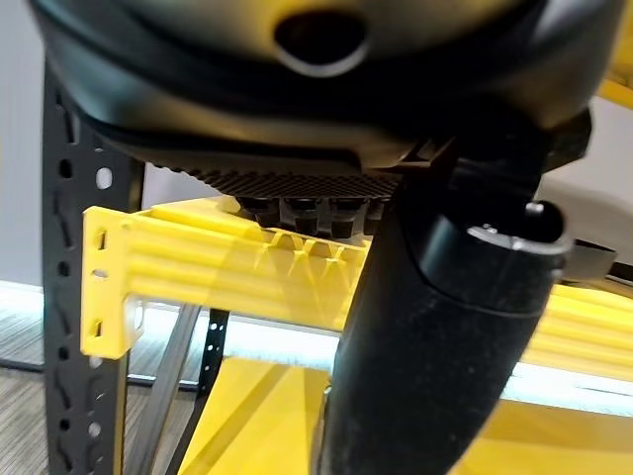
(1) Does the point at 65,454 or the point at 239,164 sit farther from the camera?
A. the point at 239,164
B. the point at 65,454
Solution: B
(2) camera to the point at 484,398 distance pls
A. 6.9 centimeters
B. 10.8 centimeters
C. 16.7 centimeters
D. 4.4 centimeters
Solution: A
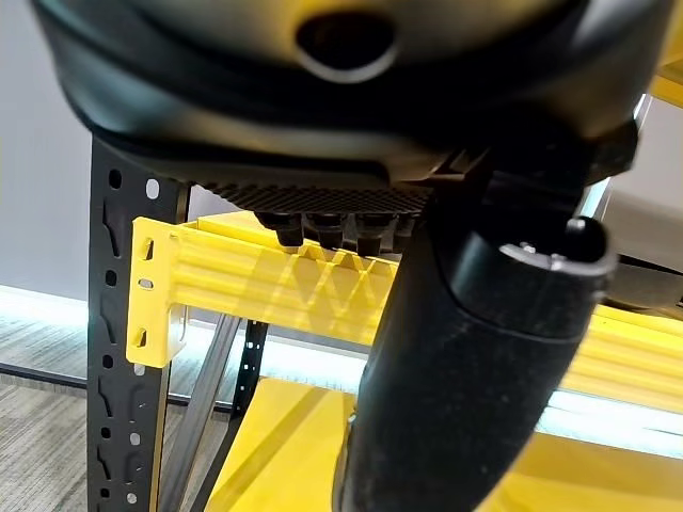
(3) camera to the point at 471,165 distance pls
A. 16.5 centimeters
B. 4.0 centimeters
C. 6.4 centimeters
D. 10.3 centimeters
Solution: C
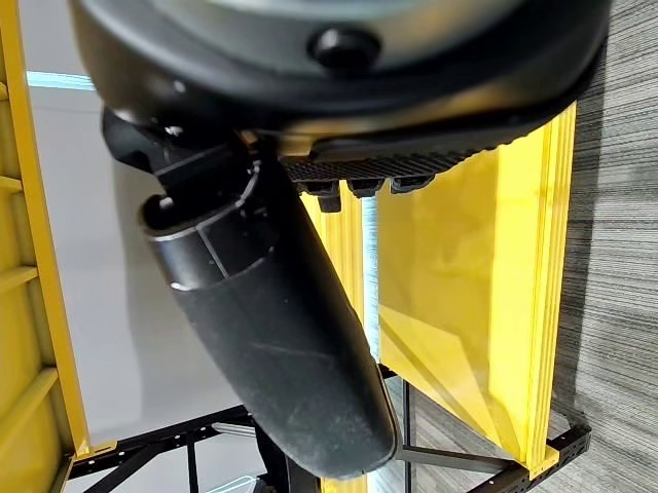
(4) camera to the point at 304,217 distance pls
A. 3.0 centimeters
B. 4.7 centimeters
C. 7.4 centimeters
D. 1.9 centimeters
Solution: C
